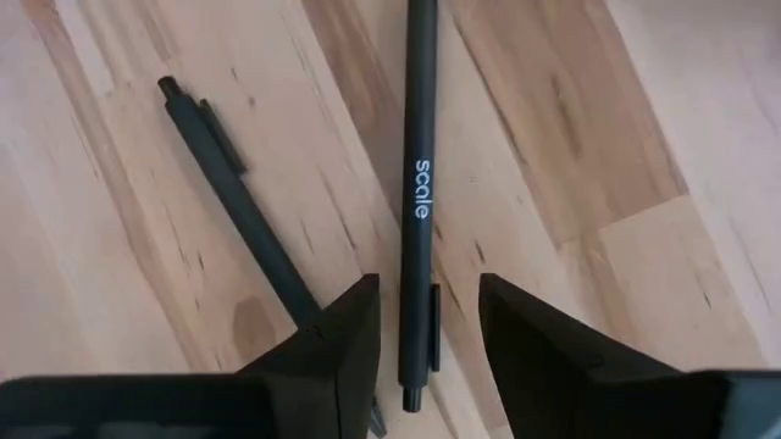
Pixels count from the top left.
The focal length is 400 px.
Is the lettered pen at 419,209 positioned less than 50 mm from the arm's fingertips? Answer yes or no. yes
